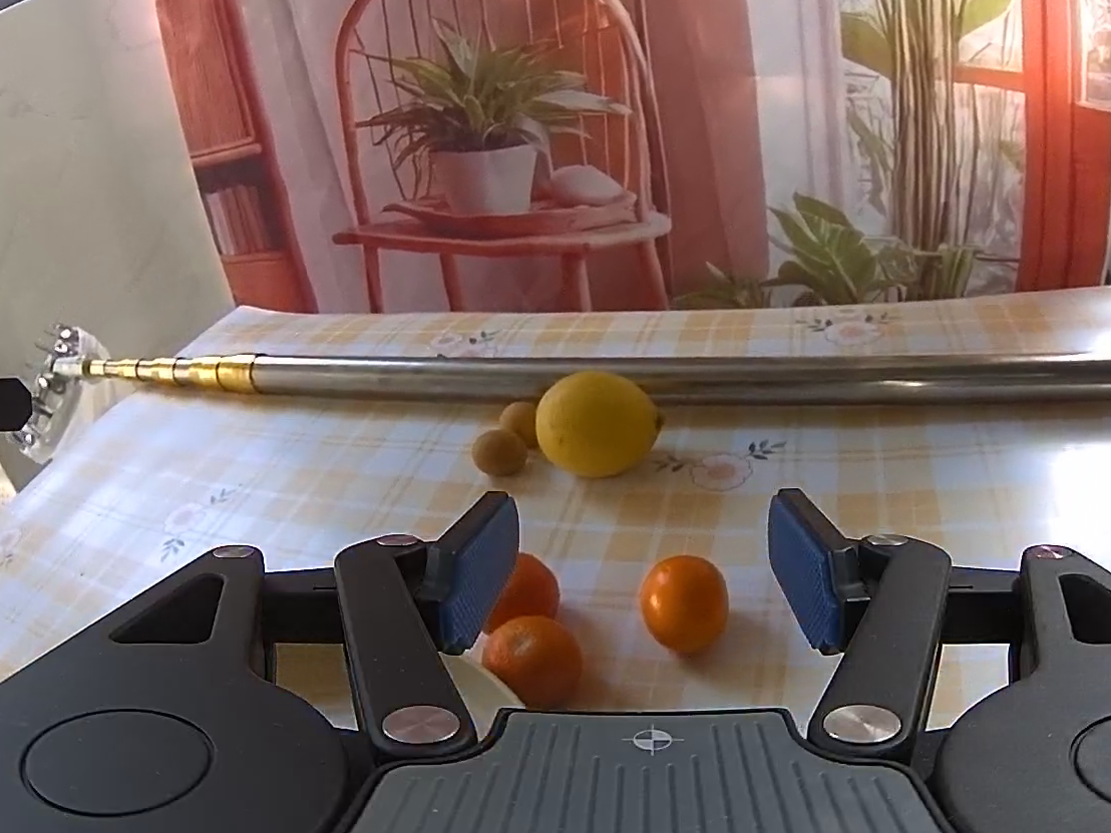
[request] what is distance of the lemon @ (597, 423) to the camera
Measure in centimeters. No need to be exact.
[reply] roughly 37 cm
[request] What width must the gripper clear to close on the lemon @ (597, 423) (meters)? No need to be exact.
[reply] roughly 0.06 m
